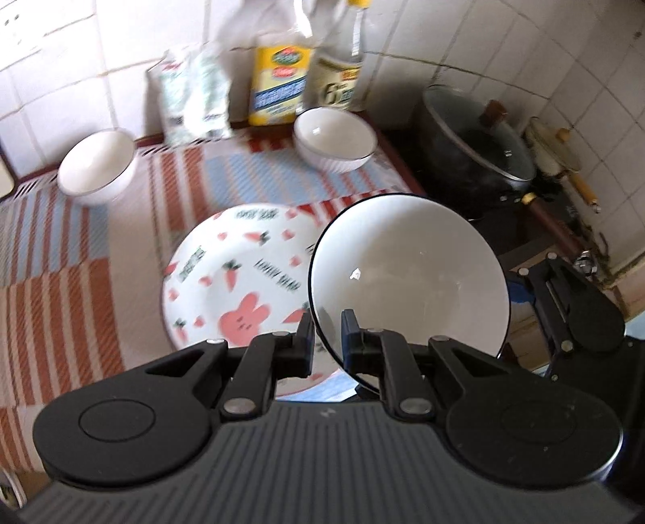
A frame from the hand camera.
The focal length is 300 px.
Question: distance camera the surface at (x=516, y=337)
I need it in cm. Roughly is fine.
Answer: 103 centimetres

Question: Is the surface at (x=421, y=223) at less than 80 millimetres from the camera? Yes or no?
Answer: No

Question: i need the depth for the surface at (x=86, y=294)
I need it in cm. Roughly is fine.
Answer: 25 centimetres

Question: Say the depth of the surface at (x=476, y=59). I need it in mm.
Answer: 484 millimetres

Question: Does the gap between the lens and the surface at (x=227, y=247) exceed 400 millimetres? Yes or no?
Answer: No

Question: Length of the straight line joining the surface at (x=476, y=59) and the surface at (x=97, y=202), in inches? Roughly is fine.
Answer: 28 inches

